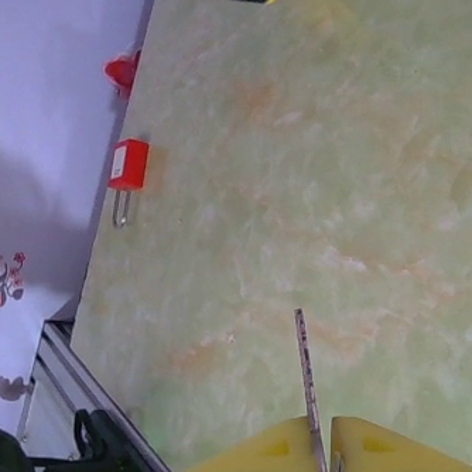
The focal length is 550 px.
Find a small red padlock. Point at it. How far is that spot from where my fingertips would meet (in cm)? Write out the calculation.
Where the fingertips would meet: at (326, 448), depth ≈ 9.3 cm
Small red padlock: at (126, 166), depth ≈ 52.3 cm
Forward = object depth - fingertip depth = 52.3 - 9.3 = 43.0 cm
Right of the fingertips ≈ -18.2 cm
Down from the fingertips ≈ -10.0 cm
Straight-line distance = √(forward² + right² + down²) = √(43.0² + (-18.2)² + (-10.0)²) = 47.8 cm
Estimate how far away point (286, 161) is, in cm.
36.5
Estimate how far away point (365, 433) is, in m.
0.085
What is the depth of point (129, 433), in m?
0.463
